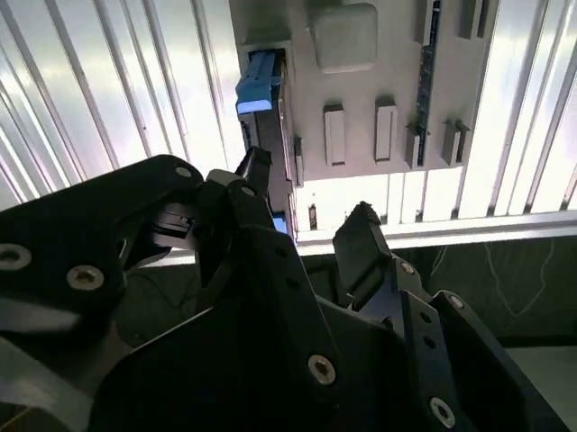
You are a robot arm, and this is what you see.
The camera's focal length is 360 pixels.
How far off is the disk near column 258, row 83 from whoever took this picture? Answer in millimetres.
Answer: 183
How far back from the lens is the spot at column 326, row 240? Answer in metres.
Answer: 0.425
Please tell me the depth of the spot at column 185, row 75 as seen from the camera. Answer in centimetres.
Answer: 32.2
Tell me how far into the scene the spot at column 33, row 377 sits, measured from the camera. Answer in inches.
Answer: 2.3
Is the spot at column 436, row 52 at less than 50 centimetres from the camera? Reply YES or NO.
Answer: YES
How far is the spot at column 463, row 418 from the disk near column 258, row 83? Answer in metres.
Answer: 0.164
